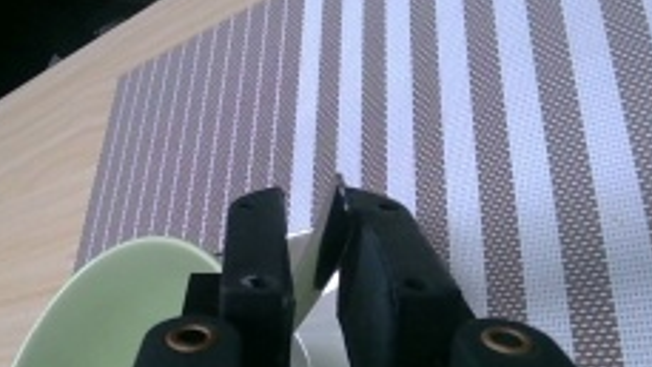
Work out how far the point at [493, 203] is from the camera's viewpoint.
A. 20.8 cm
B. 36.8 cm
A.
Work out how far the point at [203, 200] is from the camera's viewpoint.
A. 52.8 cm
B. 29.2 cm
B.
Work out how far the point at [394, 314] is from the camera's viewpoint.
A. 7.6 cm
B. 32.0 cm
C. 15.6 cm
A.
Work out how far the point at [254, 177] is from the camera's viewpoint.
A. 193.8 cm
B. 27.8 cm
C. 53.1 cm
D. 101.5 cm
B.
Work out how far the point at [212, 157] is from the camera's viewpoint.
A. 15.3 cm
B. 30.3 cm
B.
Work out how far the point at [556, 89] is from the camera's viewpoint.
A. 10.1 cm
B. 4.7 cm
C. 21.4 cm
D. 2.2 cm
C.
